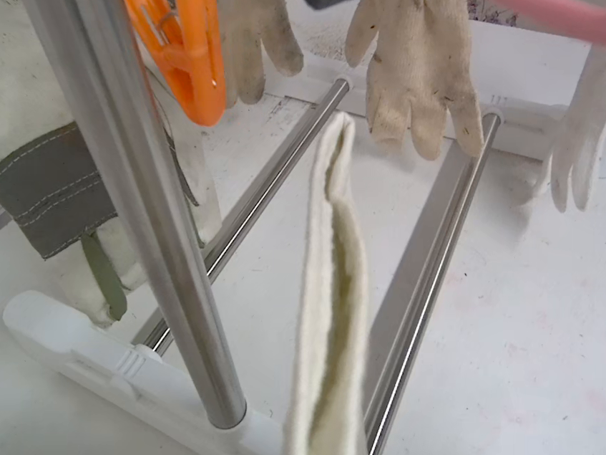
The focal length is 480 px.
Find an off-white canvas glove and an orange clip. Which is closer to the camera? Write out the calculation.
Off-white canvas glove: at (423, 34), depth ≈ 35.6 cm
Orange clip: at (189, 63), depth ≈ 15.3 cm
Depths: 15.3 < 35.6
Closer to the camera: orange clip
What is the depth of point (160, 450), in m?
0.323
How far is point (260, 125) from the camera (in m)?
0.541
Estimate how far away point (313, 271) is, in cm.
9.8
